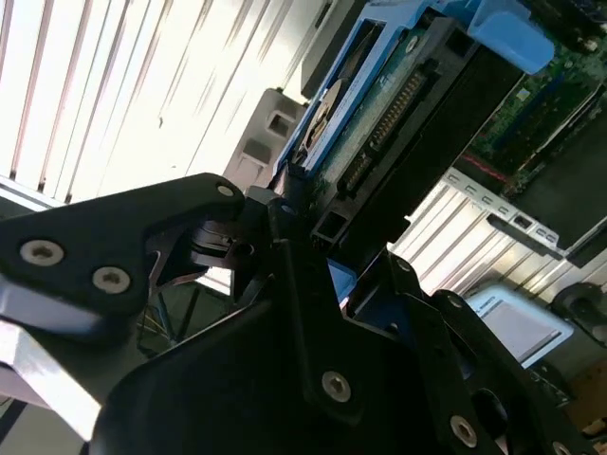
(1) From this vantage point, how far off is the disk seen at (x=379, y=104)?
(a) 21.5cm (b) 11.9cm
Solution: (b) 11.9cm
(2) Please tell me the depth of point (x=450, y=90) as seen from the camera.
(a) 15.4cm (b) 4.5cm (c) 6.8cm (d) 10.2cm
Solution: (d) 10.2cm
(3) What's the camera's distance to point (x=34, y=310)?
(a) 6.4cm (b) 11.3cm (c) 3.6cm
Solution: (a) 6.4cm
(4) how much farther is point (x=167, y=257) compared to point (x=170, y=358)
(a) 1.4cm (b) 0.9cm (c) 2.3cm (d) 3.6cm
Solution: (d) 3.6cm
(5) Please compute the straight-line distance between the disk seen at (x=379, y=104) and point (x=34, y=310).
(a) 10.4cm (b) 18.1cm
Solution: (a) 10.4cm
